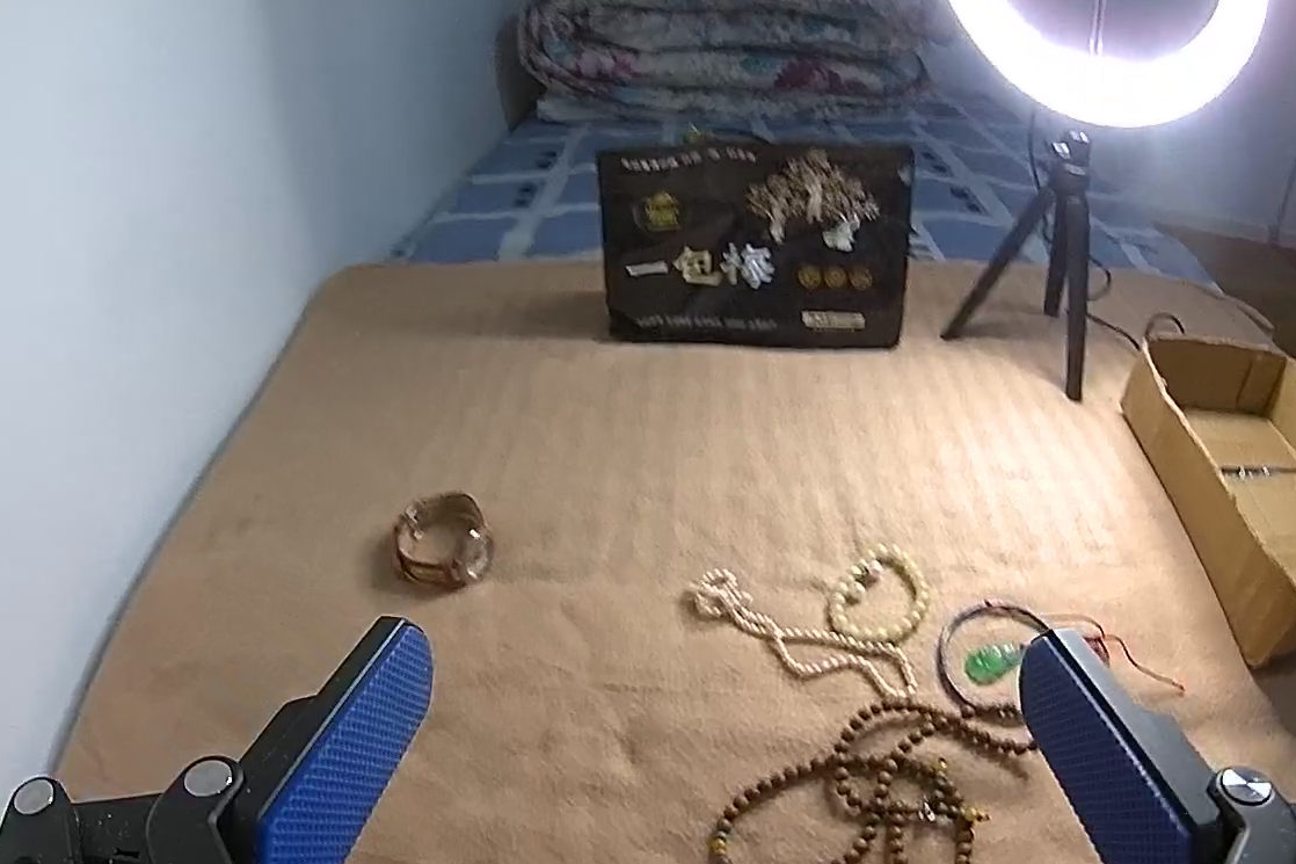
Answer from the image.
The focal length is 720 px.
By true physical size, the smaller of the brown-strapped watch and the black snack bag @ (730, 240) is the brown-strapped watch.
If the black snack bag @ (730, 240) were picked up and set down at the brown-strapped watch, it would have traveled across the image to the left.
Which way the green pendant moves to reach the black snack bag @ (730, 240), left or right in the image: left.
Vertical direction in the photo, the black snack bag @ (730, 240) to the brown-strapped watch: down.
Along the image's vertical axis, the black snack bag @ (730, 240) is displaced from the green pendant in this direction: up.
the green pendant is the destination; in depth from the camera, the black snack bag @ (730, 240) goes closer
